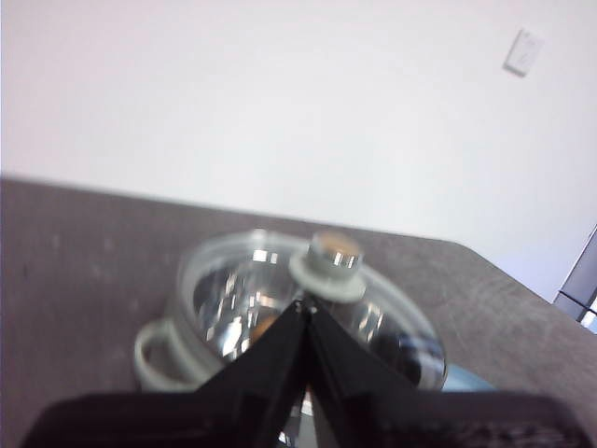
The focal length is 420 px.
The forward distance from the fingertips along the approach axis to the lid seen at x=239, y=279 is 9.6 in.
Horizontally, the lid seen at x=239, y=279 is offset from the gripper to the left.
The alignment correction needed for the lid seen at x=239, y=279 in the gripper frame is 2.5 in left and 4.7 in down.
